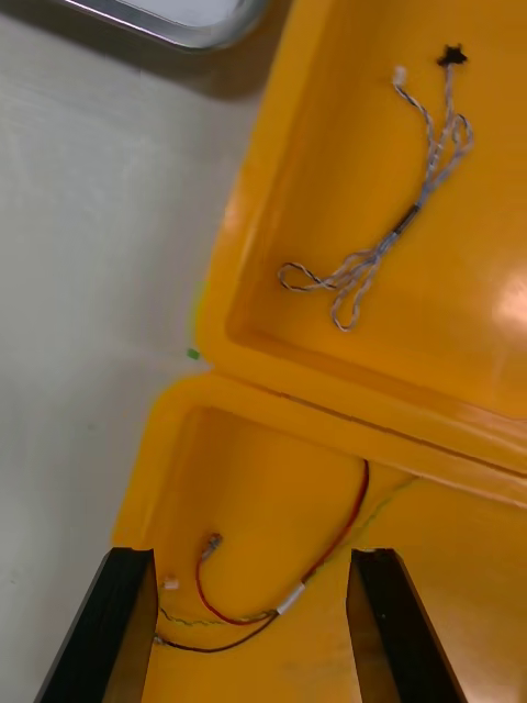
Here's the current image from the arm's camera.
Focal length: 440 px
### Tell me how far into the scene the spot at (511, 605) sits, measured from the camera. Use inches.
10.6

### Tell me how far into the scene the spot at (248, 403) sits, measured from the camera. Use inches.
8.0

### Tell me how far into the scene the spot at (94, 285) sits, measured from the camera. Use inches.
10.4

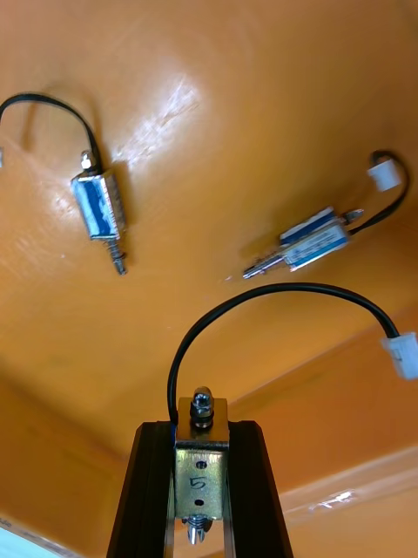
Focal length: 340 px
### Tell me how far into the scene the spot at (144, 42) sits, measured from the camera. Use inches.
5.2

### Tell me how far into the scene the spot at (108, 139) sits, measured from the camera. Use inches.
6.0

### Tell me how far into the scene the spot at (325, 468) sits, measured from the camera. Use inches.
6.3

